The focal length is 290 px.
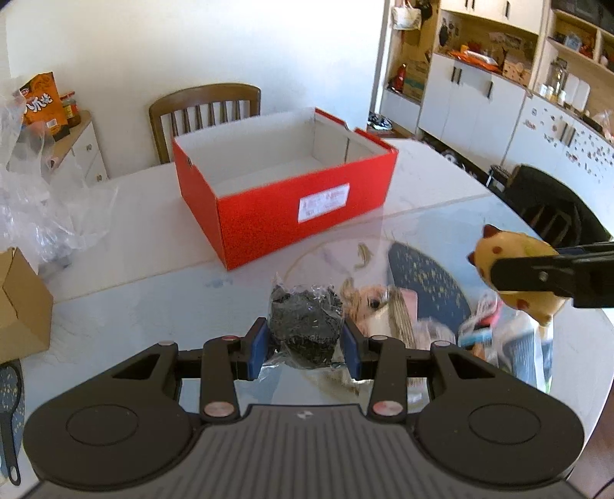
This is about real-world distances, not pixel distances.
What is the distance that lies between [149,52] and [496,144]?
2.284 metres

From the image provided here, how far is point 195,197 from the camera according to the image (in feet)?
1.190

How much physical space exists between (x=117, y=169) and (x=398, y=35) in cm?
292.0

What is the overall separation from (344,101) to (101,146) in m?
1.130

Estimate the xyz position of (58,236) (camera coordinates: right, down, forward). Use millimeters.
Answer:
(-358, -28, 305)

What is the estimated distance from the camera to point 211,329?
0.958ft

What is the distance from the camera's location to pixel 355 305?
0.302m

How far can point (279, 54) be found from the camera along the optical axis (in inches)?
38.14

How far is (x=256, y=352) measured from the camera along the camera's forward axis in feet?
0.352

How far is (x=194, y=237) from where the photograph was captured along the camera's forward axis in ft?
1.282

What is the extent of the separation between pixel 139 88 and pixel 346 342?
1186 mm

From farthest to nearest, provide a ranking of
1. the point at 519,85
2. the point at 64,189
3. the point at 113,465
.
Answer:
the point at 519,85 > the point at 64,189 > the point at 113,465

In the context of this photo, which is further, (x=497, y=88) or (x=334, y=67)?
(x=497, y=88)

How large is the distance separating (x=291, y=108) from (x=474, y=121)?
64.72 inches

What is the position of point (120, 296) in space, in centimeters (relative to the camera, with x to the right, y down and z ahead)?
(-23.3, 5.1, 30.9)

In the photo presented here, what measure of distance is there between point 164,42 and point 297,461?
3.959 feet

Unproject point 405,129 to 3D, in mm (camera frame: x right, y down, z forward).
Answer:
(1051, -1302, 2631)

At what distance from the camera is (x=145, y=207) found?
0.432 meters

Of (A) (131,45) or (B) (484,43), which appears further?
(B) (484,43)

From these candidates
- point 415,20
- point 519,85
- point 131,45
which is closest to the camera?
point 131,45

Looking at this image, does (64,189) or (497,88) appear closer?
(64,189)

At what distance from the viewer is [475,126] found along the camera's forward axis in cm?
184.9

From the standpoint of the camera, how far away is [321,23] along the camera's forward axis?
0.912 meters
